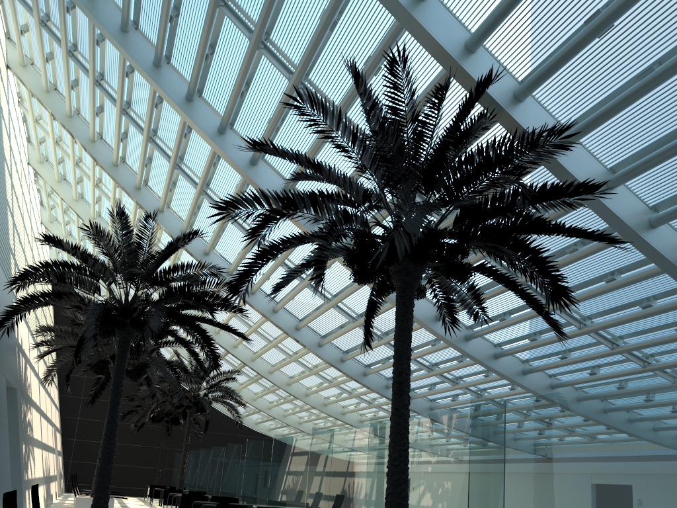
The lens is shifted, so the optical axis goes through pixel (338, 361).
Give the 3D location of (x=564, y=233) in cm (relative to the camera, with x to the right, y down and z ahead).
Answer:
(278, -156, 707)

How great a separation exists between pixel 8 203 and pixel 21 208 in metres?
3.78

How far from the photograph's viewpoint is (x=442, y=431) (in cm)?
843

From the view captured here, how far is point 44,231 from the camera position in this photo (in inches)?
1212

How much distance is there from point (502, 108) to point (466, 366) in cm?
884

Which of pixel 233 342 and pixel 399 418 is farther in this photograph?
pixel 233 342

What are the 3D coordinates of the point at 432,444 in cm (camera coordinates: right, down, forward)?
(141, 125, 862)

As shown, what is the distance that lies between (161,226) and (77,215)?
728 centimetres

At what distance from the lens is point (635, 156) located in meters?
8.40

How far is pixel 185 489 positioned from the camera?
92.4 ft

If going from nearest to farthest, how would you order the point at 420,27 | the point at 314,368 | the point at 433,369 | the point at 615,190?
1. the point at 420,27
2. the point at 615,190
3. the point at 433,369
4. the point at 314,368

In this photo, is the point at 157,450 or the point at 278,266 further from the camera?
the point at 157,450

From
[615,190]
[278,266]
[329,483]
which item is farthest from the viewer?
[278,266]

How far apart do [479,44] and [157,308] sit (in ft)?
22.4

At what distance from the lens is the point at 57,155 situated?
21.3 m

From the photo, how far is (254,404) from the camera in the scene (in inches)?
1215

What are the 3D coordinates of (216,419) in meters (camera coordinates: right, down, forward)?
(-7.73, 3.66, 36.54)

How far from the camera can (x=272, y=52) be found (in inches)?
408

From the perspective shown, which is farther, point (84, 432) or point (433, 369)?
point (84, 432)

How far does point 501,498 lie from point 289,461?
28.0ft

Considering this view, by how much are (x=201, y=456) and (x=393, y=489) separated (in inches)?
764

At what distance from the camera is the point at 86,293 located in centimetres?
1100

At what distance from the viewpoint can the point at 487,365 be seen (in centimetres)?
1472
